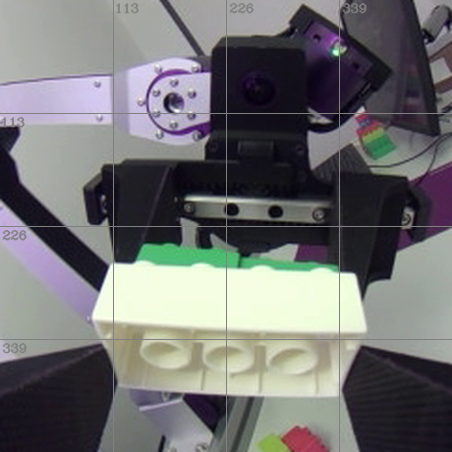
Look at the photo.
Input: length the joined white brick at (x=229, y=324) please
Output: 65 millimetres
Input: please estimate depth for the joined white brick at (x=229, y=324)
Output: 94 millimetres
